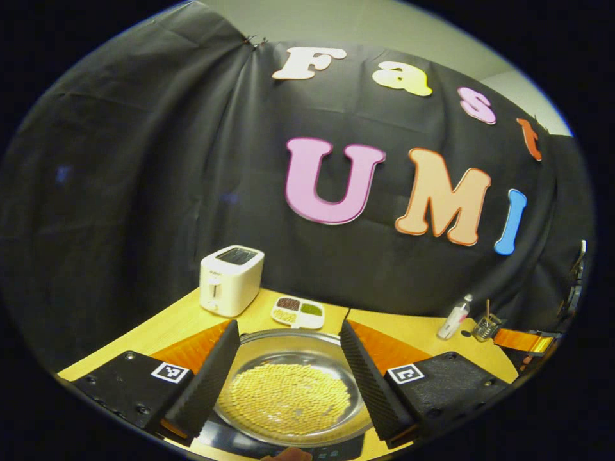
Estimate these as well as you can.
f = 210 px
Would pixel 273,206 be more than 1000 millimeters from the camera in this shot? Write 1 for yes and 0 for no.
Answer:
0
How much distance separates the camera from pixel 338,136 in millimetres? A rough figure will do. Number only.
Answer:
571
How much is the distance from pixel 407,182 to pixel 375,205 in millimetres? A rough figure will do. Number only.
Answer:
133
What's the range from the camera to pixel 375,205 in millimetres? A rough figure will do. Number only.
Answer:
587
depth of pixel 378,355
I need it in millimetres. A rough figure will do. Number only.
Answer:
88
